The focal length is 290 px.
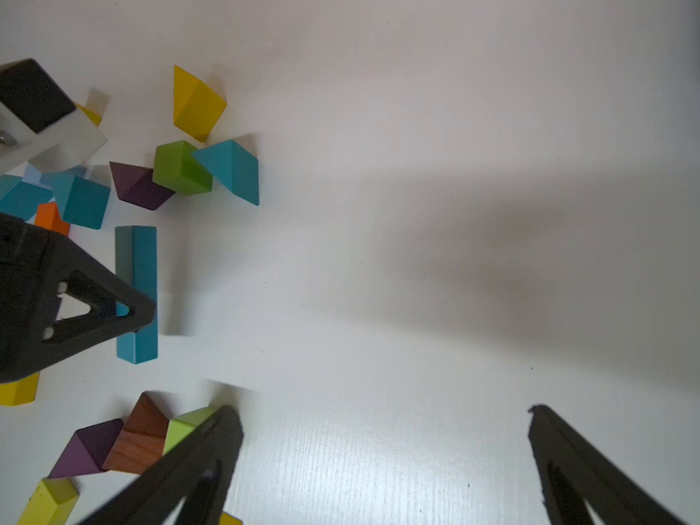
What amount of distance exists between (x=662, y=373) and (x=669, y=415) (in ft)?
0.063

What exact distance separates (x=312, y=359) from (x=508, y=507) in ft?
0.453

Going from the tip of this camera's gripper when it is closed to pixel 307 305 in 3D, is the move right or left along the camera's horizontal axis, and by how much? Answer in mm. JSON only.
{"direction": "left", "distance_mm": 38}

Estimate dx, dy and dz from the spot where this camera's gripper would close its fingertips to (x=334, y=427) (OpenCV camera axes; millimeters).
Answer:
(-19, 51, 99)

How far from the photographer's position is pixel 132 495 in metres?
0.068

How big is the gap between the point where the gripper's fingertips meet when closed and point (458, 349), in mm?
98

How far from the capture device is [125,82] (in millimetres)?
338

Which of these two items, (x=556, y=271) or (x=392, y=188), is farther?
(x=392, y=188)

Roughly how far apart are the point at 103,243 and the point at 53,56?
0.274 m

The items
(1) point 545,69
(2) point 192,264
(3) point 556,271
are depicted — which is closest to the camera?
(3) point 556,271

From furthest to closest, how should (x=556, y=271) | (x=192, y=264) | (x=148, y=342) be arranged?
(x=192, y=264) > (x=148, y=342) > (x=556, y=271)

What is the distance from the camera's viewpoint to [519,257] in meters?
0.171

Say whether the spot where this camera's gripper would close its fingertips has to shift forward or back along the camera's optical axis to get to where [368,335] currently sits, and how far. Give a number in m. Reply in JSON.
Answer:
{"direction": "forward", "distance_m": 0.101}

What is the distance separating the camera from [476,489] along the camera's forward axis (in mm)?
161

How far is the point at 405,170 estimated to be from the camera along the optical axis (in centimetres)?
20.6

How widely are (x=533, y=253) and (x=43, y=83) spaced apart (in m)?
0.284

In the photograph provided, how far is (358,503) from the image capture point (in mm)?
182

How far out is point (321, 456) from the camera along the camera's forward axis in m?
0.195

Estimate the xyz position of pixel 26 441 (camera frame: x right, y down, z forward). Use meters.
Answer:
(-0.287, 0.149, 0.292)

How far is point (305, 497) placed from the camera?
19.4 centimetres

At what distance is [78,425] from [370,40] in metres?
0.388

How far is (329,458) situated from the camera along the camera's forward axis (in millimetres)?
192

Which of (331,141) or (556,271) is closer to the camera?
(556,271)

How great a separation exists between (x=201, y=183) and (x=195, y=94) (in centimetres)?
6.8

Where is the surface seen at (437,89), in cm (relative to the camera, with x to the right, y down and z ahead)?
(6.4, -11.8, 20.8)

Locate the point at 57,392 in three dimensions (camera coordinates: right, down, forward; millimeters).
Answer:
(-260, 108, 289)
